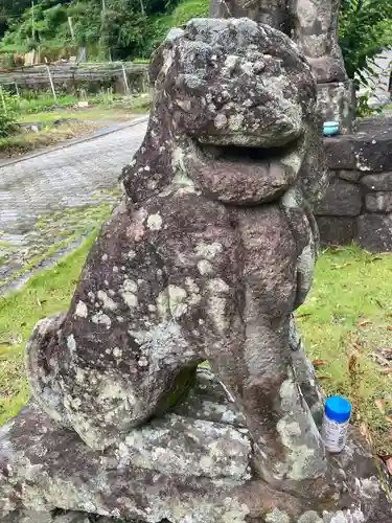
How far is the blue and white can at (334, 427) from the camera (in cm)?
161.8
